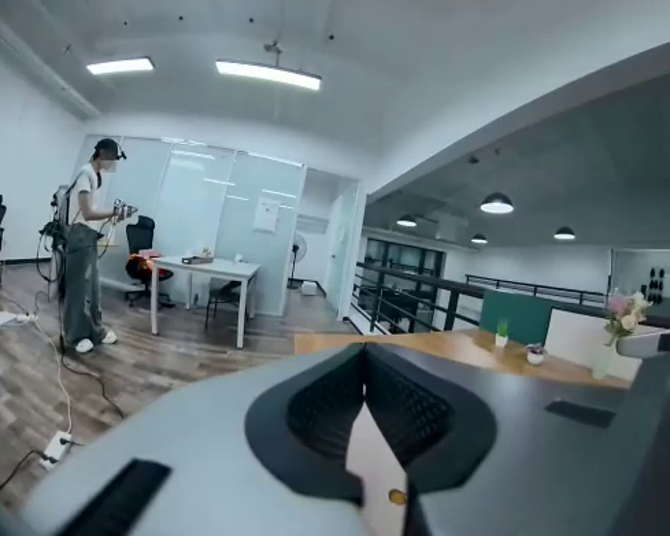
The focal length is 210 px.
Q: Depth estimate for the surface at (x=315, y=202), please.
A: 5126 mm
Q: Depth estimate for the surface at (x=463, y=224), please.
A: 4966 mm
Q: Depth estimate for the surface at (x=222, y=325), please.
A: 2503 mm
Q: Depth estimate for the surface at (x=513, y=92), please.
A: 767 mm
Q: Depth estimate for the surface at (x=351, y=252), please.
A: 3376 mm
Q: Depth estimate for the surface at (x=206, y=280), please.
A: 2943 mm
